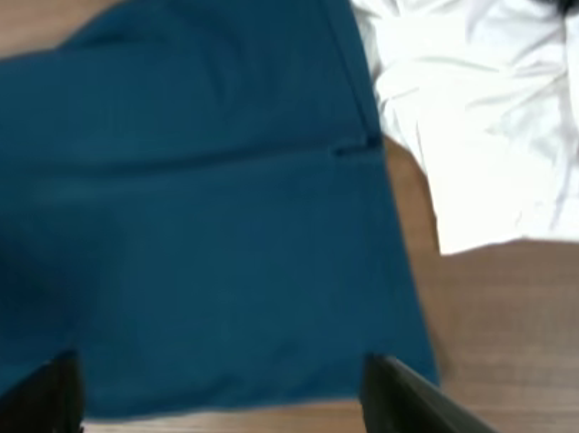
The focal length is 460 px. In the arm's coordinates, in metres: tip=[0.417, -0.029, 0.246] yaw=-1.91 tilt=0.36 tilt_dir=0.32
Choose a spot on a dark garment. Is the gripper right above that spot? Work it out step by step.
Dark garment: pixel (104, 198)
Where the gripper would land: (311, 201)
Error right in the picture ≈ -0.170 m
Error up in the picture ≈ -0.005 m
Picture right, in the arm's axes = (cos(yaw), sin(yaw)) = (cos(-1.91), sin(-1.91)) = (-0.333, -0.943)
Picture up, in the arm's axes = (-sin(yaw), cos(yaw)) = (0.943, -0.333)
Move = error right × picture right + error up × picture up = -0.170 × (-0.333, -0.943) + (-0.005) × (0.943, -0.333) = (0.052, 0.162) m
Target = tip + move = (0.417, -0.029) + (0.052, 0.162) = (0.469, 0.133) m
Distance to move = √(0.052² + 0.162²) = 0.170 m
Lined up (within 0.02 m)? 0.170 ≥ 0.02, so no
